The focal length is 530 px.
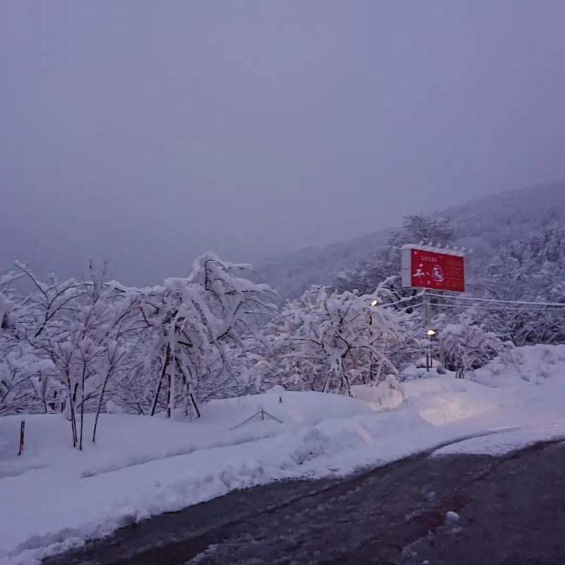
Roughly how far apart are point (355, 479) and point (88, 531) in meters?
3.76

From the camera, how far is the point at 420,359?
29.8 metres

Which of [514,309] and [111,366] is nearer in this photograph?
[111,366]

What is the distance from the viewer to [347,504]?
6348mm

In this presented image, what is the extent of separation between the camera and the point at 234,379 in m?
12.3

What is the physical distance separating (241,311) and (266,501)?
5.51 metres

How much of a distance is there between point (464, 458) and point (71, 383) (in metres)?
6.75

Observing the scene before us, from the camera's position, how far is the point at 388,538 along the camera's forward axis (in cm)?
516

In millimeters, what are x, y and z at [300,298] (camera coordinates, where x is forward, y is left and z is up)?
(21141, -720, -635)

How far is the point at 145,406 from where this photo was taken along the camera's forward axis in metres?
13.3

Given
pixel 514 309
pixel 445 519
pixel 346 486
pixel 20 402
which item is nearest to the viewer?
pixel 445 519

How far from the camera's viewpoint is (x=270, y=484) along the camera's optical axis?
743cm

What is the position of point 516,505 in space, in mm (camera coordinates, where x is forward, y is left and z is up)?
(6293, -2785, -2651)

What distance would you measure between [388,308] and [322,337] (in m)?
2.65

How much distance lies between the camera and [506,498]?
21.7 ft

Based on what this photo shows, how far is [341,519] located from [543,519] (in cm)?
218

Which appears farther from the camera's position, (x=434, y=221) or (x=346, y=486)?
(x=434, y=221)

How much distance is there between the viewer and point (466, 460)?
29.1 feet

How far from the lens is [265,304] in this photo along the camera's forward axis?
11945mm

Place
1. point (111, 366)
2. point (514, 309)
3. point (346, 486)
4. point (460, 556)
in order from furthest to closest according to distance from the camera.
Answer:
point (514, 309) → point (111, 366) → point (346, 486) → point (460, 556)

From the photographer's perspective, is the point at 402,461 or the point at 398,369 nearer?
the point at 402,461

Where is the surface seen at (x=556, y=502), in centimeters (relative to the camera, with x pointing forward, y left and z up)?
(639, -331, -266)

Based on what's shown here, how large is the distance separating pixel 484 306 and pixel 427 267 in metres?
12.4
